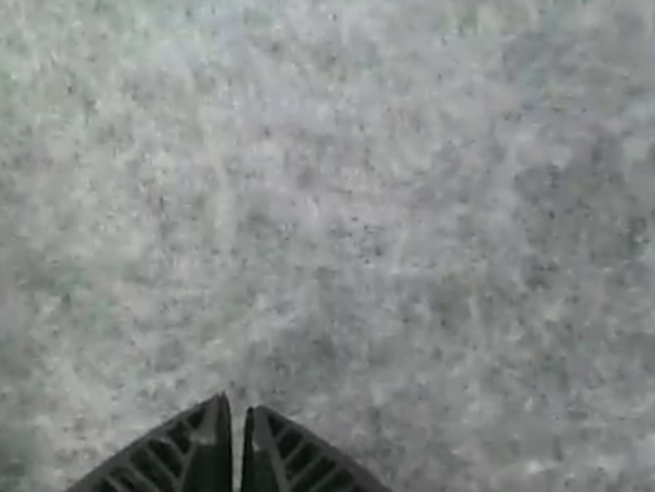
Tell me the distance from the camera to the surface at (x=0, y=172). Roughly is fine. Answer: around 15cm
depth from camera for the surface at (x=404, y=457)
Roughly is fine. Answer: around 14cm
What is the distance between the camera and the surface at (x=509, y=369)? Roughly is fine. Answer: around 14cm
Let me know the depth of the surface at (x=349, y=140). Roughly is fine. Answer: around 15cm
Quick one: depth of the surface at (x=65, y=259)? Roughly is fine. Answer: around 15cm
dist the surface at (x=0, y=172) to the surface at (x=65, y=259)? Roughly is fine. Answer: around 2cm
